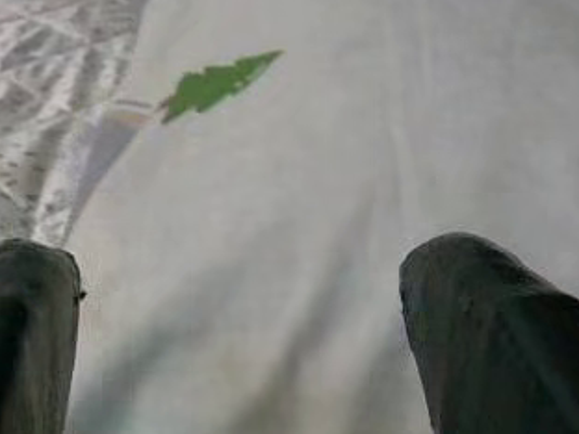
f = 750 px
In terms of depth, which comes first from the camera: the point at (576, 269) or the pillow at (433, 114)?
From the camera's viewpoint, the closer of the point at (576, 269) and the pillow at (433, 114) is the point at (576, 269).
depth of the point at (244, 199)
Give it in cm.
Relative to the camera, the point at (244, 199) sits at a depth of 21.0 cm.
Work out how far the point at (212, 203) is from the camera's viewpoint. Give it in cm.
The point at (212, 203) is at a depth of 21.3 cm.
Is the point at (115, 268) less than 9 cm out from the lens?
no
